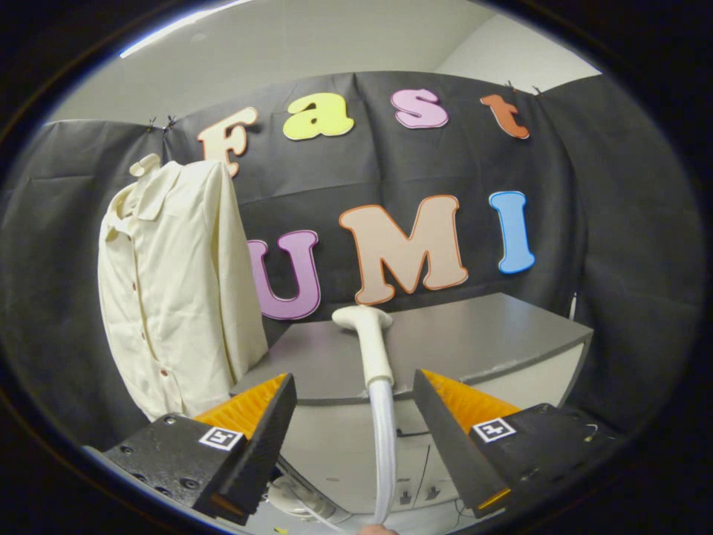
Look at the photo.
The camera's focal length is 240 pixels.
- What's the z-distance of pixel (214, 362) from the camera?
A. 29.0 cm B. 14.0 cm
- A
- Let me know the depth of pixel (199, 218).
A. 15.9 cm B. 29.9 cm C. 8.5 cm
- B
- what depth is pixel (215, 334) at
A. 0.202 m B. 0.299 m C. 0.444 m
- B
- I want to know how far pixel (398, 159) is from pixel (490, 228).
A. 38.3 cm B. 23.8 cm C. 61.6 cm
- A
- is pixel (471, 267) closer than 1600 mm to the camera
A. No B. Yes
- B
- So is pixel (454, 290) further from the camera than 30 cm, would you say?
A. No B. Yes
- B
